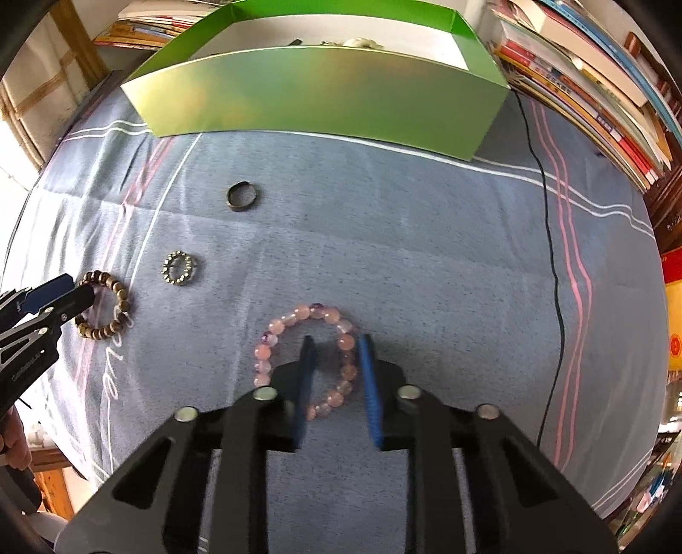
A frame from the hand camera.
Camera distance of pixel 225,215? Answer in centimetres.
15.2 cm.

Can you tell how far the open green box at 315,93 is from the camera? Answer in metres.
Approximately 0.134 m.

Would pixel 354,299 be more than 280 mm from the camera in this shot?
no

